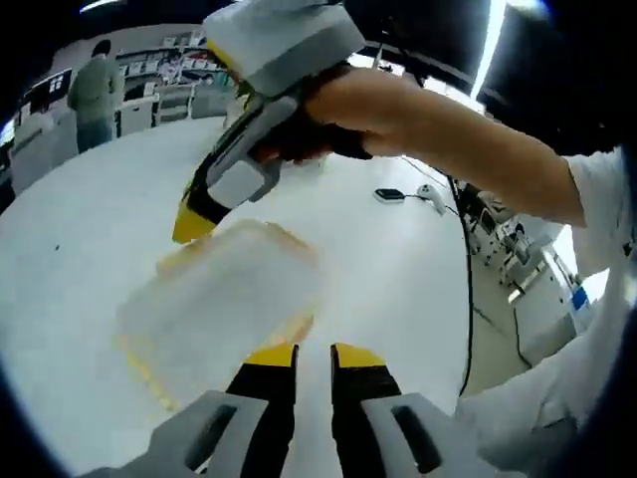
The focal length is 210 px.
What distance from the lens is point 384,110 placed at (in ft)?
0.257

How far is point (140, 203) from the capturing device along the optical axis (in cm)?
27.9

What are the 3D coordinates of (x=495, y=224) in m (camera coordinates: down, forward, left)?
(-0.259, 1.812, -2.142)

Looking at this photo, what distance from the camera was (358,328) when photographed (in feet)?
0.772

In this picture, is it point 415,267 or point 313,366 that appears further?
point 415,267

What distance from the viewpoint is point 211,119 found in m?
0.788

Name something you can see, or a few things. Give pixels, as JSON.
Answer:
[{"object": "white bench", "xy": [81, 228]}]

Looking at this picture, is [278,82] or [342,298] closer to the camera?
[278,82]

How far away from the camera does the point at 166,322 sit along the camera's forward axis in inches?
6.79

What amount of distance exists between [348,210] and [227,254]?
0.267m

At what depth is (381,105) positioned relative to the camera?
0.251ft

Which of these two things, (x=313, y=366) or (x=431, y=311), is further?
(x=431, y=311)

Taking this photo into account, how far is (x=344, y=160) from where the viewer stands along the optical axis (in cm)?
70.5

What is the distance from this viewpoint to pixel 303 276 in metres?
0.274

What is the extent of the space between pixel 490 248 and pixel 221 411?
3195 mm

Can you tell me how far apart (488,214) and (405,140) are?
2727 mm

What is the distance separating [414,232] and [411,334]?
0.275 meters

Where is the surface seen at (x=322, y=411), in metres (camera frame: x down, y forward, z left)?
(0.155, 0.153, -0.007)
